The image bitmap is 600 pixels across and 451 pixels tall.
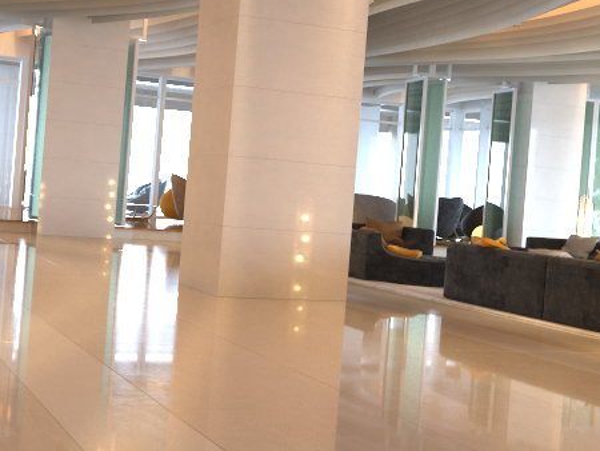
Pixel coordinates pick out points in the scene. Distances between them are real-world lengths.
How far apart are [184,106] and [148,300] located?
18.8 m

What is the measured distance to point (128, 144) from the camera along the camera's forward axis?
20.2m

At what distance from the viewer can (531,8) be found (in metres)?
15.3

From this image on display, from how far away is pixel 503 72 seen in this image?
2209 cm

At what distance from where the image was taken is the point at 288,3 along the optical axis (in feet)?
34.9

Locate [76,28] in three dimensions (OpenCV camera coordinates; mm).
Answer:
(-3633, -3213, 19483)

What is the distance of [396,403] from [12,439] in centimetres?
197

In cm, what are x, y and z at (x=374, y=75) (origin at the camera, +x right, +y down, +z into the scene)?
(156, -316, 2477)

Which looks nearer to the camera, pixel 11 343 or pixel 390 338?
pixel 11 343

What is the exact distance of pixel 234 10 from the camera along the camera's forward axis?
1061cm

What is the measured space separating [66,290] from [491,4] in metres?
8.28

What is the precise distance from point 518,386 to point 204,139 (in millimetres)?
5479

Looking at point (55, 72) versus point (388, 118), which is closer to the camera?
point (55, 72)

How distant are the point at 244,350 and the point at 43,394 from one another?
204cm

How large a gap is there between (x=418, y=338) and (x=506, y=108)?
15589mm

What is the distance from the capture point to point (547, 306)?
10258mm

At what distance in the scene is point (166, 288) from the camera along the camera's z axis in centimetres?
1097

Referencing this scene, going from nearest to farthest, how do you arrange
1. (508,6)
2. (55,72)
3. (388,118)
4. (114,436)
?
(114,436) < (508,6) < (55,72) < (388,118)

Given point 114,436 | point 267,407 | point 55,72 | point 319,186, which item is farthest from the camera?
point 55,72

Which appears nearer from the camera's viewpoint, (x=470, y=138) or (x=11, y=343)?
(x=11, y=343)

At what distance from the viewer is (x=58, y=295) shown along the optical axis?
31.6 ft

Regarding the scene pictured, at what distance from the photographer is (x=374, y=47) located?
2045cm

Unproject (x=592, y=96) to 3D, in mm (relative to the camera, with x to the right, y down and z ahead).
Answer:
(6287, -2764, 25028)
